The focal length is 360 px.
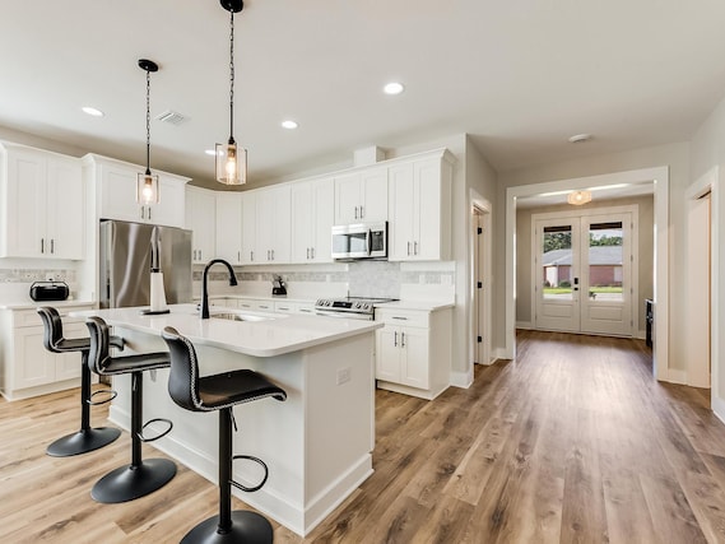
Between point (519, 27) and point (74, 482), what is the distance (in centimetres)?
379

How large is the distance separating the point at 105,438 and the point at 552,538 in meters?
2.84

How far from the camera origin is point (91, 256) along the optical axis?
12.6ft

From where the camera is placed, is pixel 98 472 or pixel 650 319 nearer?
pixel 98 472

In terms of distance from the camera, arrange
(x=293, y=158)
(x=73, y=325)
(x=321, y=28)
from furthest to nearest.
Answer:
(x=293, y=158) → (x=73, y=325) → (x=321, y=28)

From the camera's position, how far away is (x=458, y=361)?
154 inches

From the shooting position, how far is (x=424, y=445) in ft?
8.38

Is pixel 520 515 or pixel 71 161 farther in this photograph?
pixel 71 161

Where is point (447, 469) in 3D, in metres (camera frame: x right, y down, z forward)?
(0.53, 1.23, 2.25)

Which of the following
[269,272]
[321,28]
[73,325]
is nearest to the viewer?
[321,28]

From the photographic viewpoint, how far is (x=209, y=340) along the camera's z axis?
5.21 ft

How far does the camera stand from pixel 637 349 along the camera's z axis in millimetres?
5791

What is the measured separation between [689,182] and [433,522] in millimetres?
4461

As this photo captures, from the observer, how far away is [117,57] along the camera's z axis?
7.93 ft

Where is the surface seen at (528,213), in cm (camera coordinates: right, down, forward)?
(349, -125, 773)

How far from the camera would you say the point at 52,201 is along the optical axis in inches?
145

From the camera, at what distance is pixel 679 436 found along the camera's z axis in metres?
2.77

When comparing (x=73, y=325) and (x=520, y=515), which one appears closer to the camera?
(x=520, y=515)

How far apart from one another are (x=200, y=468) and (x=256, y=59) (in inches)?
107

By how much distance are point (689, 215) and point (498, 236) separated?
1.95 m

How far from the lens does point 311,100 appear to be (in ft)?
10.1

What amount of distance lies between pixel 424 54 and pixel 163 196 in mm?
3613

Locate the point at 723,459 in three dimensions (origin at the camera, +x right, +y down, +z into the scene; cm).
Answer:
(235, 123, 245)
